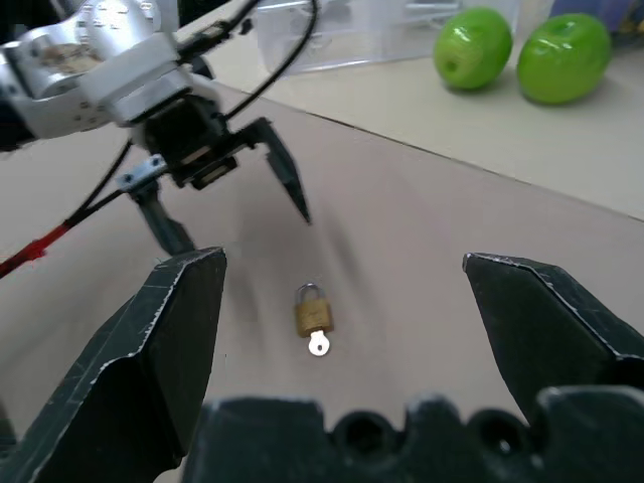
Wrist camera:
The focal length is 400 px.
Tell me: the surface at (471, 265) or the surface at (535, 66), which is nearer the camera? Answer: the surface at (471, 265)
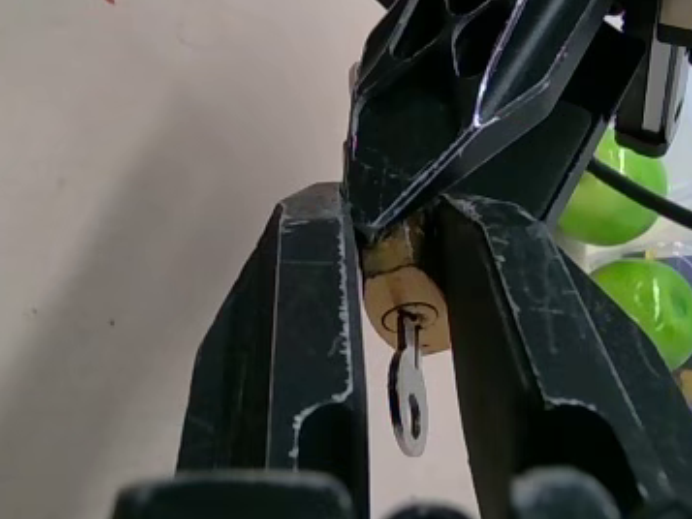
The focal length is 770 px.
Tell me: the surface at (107, 397) or the surface at (440, 43), which is nearer the camera? Answer: the surface at (440, 43)
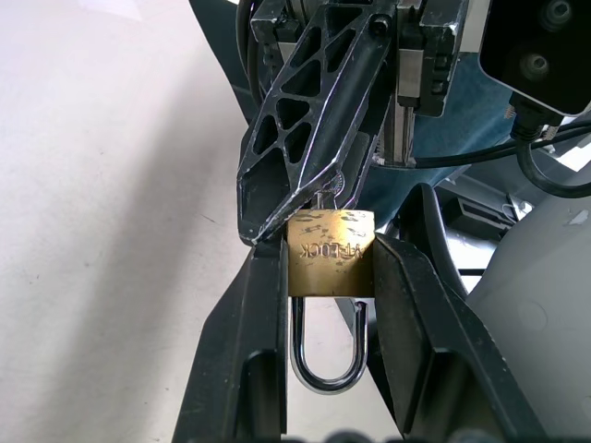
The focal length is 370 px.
Tell me: the surface at (279, 179) or the surface at (53, 257), which is nearer the camera? Answer: the surface at (279, 179)
